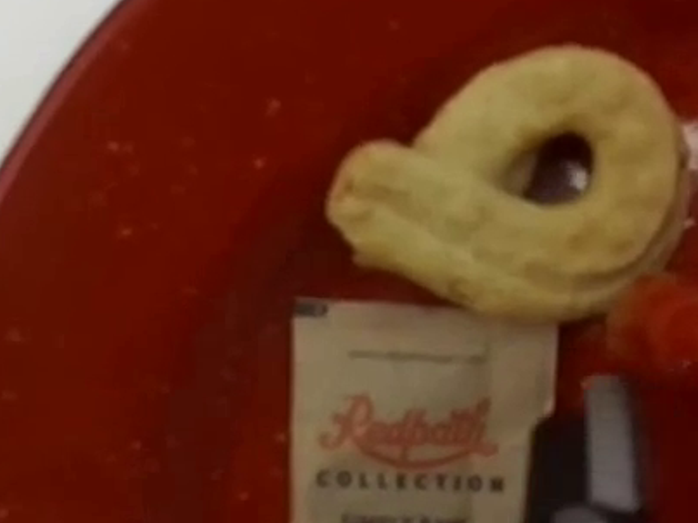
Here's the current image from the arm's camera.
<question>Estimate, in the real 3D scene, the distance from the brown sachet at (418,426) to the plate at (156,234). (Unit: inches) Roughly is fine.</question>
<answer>Around 2 in.</answer>
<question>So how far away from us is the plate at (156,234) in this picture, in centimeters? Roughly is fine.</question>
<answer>Around 20 cm.</answer>
